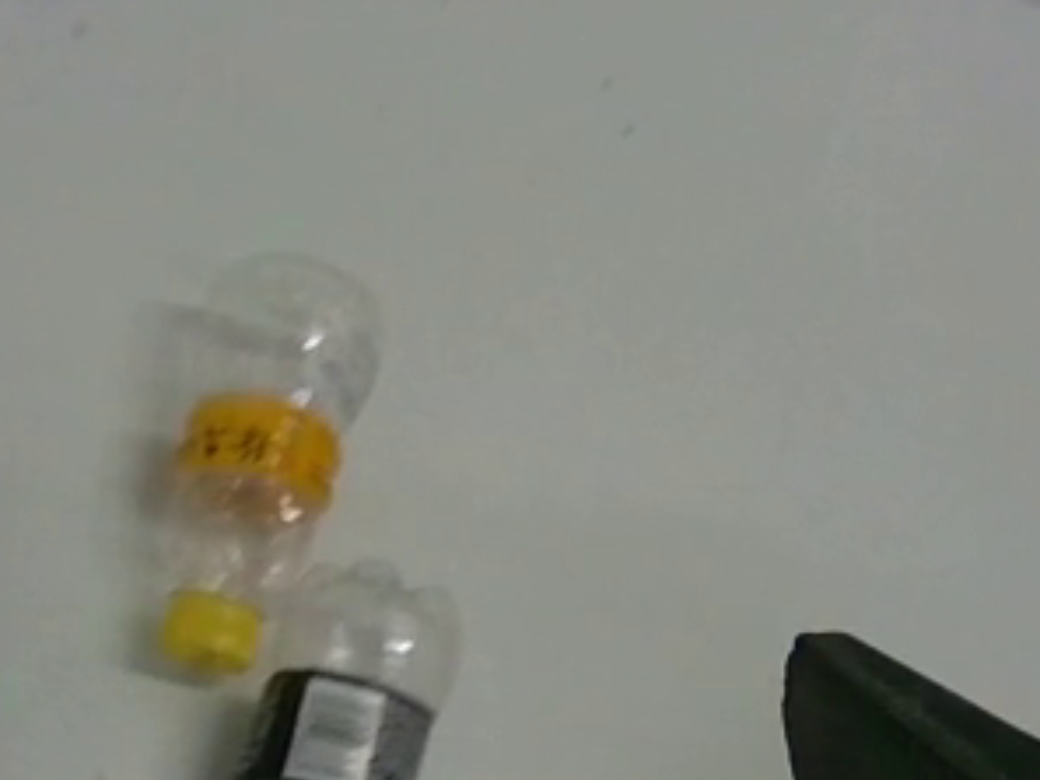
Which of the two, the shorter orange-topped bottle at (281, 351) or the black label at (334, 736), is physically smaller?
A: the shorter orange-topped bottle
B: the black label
B
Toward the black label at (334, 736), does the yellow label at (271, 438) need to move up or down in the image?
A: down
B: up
A
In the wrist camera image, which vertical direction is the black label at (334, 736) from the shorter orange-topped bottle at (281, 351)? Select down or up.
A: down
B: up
A
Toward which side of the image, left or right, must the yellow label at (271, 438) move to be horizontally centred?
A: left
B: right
B
